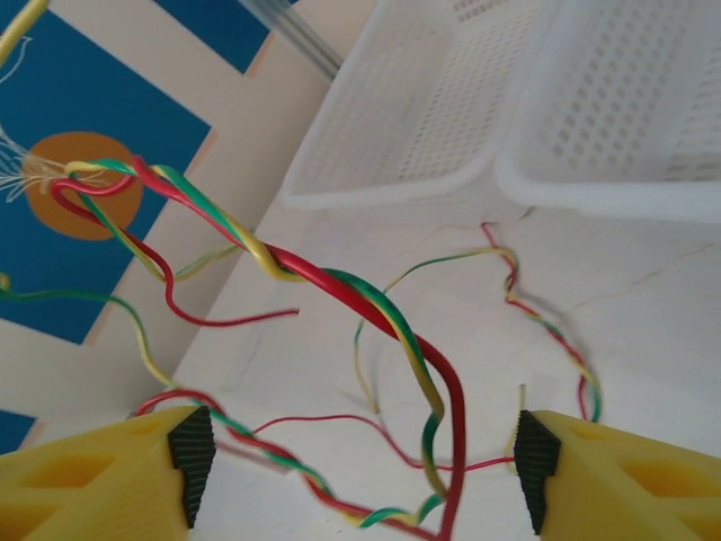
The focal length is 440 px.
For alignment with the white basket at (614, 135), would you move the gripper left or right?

right

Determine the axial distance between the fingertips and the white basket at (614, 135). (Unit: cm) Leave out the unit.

21.8

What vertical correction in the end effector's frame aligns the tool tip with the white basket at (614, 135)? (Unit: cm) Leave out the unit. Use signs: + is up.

2.4

